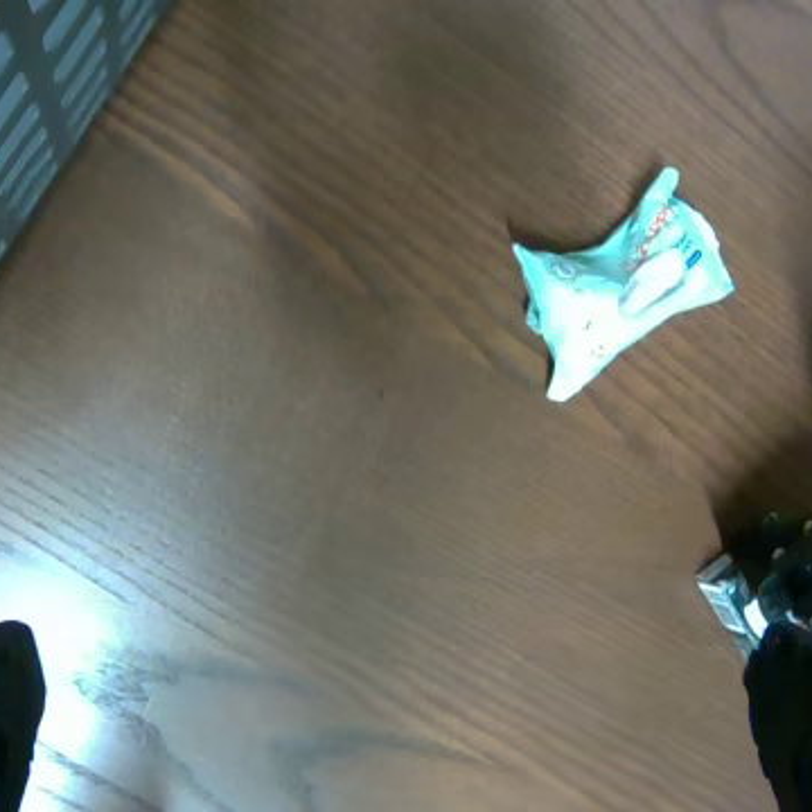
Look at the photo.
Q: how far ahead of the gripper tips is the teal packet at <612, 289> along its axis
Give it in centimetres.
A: 27.1
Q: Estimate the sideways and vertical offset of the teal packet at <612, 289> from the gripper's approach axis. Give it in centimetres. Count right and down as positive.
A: +10.7, +3.2
